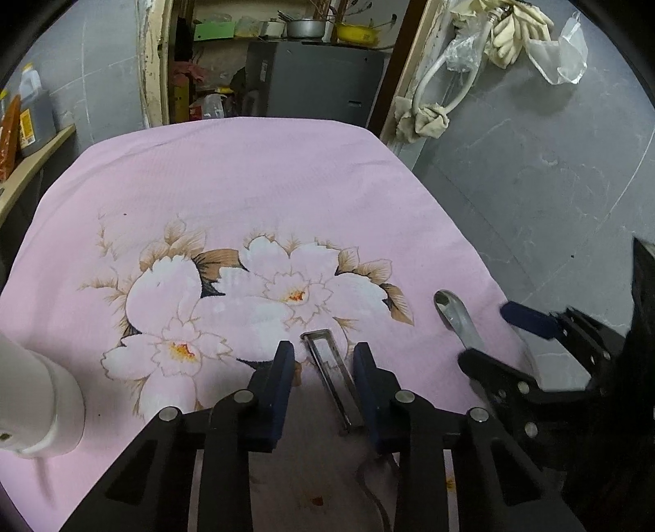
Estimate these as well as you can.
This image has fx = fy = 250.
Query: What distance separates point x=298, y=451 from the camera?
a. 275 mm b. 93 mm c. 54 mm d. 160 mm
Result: b. 93 mm
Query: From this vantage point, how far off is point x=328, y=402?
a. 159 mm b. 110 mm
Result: b. 110 mm
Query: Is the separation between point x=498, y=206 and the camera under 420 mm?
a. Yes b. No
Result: b. No
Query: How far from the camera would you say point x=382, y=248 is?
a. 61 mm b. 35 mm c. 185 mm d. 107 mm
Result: c. 185 mm
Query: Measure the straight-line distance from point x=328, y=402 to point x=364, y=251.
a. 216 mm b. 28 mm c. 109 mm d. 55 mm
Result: c. 109 mm
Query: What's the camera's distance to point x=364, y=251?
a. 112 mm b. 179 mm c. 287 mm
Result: b. 179 mm
